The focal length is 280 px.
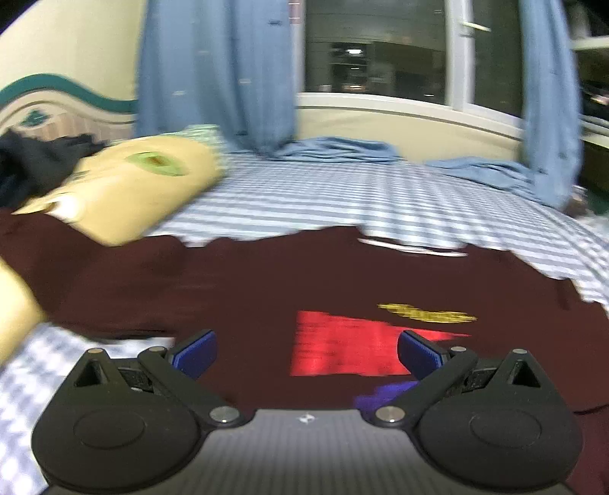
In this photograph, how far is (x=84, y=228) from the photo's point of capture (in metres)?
0.36

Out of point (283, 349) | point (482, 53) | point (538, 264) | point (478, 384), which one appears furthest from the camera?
point (482, 53)

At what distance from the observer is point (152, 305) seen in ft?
0.99

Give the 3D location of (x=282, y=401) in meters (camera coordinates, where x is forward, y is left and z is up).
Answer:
(0.211, 0.021, -0.111)

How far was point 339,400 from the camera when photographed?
0.711 ft

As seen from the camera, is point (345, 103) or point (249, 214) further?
point (345, 103)

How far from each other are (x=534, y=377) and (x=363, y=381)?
18.4 cm

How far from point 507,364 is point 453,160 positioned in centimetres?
129.1

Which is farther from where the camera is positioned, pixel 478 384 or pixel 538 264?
pixel 538 264

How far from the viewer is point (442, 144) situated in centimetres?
114.4

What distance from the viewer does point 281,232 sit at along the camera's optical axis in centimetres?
51.9

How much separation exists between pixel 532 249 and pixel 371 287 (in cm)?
44.1

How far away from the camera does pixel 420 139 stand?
1.17 meters

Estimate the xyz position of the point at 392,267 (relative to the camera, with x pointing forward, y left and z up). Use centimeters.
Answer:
(40.3, -12.3, -0.4)

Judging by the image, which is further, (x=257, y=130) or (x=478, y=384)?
(x=257, y=130)

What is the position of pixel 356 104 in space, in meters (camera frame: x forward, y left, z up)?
(1.149, -0.221, 0.738)

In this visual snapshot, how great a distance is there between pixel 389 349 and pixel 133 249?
38.1 centimetres

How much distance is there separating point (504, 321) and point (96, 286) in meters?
0.54

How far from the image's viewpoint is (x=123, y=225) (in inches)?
17.38

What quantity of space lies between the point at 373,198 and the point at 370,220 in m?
0.15

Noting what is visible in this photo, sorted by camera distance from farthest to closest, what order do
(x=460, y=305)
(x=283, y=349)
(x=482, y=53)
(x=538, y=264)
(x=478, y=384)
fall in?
1. (x=482, y=53)
2. (x=538, y=264)
3. (x=460, y=305)
4. (x=283, y=349)
5. (x=478, y=384)

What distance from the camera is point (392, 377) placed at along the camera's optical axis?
23.9 centimetres

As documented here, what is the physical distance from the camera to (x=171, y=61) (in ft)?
3.48
